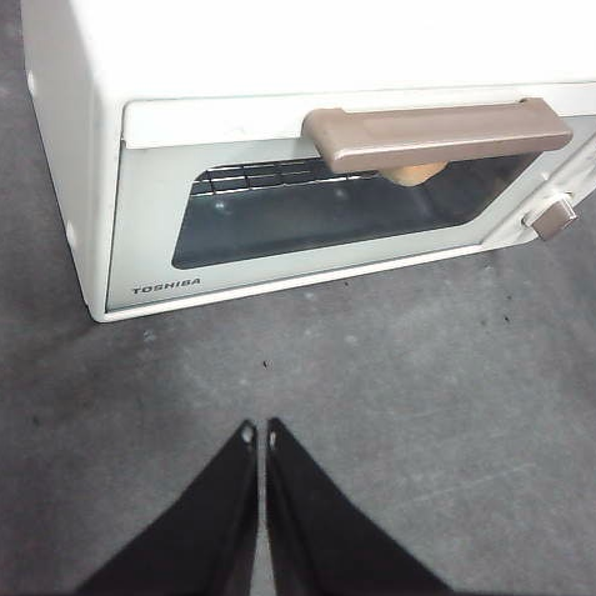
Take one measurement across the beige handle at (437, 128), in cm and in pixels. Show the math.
True span ≈ 2.3 cm
Opposite edges: (436, 109), (439, 162)
Span in the image = sqrt((439 - 436)^2 + (162 - 109)^2) = 53 px
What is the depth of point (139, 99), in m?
0.199
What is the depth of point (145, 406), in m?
0.347
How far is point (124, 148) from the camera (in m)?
0.222
